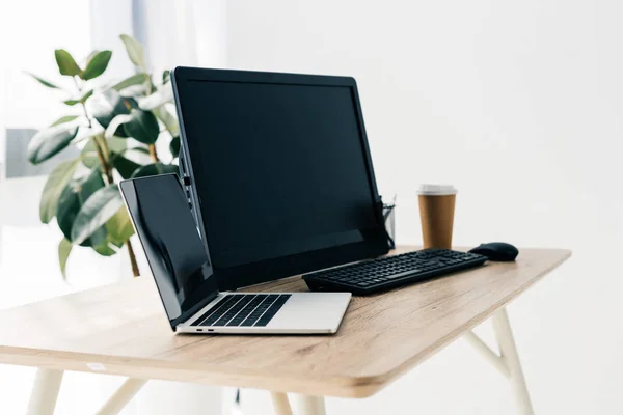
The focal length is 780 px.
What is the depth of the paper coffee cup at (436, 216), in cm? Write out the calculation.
Endpoints: (436, 184), (434, 248)
Actual size ≈ 14.5 cm
Apparent size = sqrt((436 - 434)^2 + (248 - 184)^2) = 64 px
Distance from the camera = focal length * actual size / apparent size = 780 * 14.5 / 64 = 176.7 cm
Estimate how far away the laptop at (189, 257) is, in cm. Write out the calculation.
Endpoints: (119, 184), (336, 332)
Actual size ≈ 35.3 cm
Apparent size = sqrt((336 - 119)^2 + (332 - 184)^2) = 263 px
Distance from the camera = focal length * actual size / apparent size = 780 * 35.3 / 263 = 104.7 cm
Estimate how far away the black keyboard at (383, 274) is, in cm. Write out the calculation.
Endpoints: (312, 289), (476, 253)
Actual size ≈ 29.3 cm
Apparent size = sqrt((476 - 312)^2 + (289 - 253)^2) = 168 px
Distance from the camera = focal length * actual size / apparent size = 780 * 29.3 / 168 = 136.0 cm
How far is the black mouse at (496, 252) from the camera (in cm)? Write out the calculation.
Endpoints: (468, 252), (519, 252)
Actual size ≈ 10.4 cm
Apparent size = 519 - 468 = 51 px
Distance from the camera = focal length * actual size / apparent size = 780 * 10.4 / 51 = 159.1 cm
